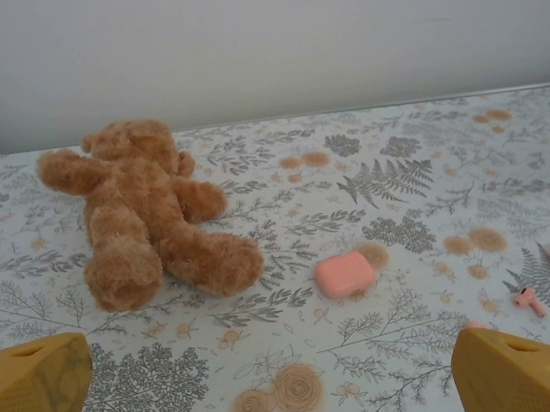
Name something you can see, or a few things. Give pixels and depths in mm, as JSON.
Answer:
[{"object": "case", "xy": [344, 274], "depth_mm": 389}, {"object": "earbud", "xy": [530, 301], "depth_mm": 378}]

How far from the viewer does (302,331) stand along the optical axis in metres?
0.36

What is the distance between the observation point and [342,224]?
47.0 centimetres

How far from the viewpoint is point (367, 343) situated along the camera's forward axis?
1.161 ft

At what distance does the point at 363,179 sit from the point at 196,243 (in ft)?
0.91

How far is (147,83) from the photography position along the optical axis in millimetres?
626

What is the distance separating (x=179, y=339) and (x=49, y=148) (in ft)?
1.41

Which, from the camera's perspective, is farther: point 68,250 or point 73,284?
point 68,250

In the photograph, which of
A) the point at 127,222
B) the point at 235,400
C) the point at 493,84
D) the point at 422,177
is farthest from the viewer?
the point at 493,84

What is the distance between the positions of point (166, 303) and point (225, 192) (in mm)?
182

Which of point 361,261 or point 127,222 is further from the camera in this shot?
point 361,261

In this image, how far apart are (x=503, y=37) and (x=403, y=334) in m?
0.65

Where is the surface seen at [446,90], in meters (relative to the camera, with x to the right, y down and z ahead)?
(0.350, -0.235, 0.774)

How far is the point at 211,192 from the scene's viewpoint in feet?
1.52

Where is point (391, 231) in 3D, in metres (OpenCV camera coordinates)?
(0.142, 0.031, 0.460)

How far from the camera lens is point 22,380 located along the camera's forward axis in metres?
0.07

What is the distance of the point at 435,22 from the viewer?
2.203ft

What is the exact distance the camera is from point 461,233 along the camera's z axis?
1.506ft
